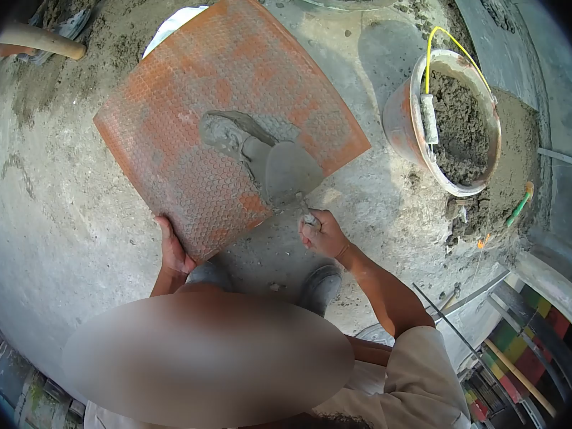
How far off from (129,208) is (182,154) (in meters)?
0.290

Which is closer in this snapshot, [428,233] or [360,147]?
[360,147]

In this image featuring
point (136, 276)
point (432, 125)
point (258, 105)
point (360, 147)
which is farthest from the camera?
point (136, 276)

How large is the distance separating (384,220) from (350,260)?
251mm

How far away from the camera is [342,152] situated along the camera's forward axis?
0.356m

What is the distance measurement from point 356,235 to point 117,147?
0.636m

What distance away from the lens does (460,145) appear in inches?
14.22

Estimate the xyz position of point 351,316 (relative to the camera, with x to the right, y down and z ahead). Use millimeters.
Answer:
(243, 379, 730)

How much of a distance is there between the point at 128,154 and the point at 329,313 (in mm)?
740

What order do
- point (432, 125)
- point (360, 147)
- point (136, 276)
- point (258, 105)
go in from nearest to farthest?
1. point (432, 125)
2. point (258, 105)
3. point (360, 147)
4. point (136, 276)

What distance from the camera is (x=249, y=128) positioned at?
32.4 cm

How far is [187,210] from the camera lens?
1.219 ft

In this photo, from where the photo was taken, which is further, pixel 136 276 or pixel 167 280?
pixel 136 276

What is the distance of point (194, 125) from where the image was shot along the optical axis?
1.069 ft

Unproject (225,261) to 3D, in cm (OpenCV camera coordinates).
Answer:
(-16.3, 12.5, 56.6)

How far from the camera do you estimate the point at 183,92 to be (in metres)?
0.304

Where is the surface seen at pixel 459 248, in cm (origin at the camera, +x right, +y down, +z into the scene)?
(71.4, 13.7, 68.8)

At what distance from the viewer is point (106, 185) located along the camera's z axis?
450 mm

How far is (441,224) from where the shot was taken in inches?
22.52

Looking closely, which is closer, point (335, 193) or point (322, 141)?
point (322, 141)

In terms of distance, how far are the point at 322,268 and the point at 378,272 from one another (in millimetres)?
242

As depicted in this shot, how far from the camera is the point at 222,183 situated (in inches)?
14.18

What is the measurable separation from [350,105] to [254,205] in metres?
0.316
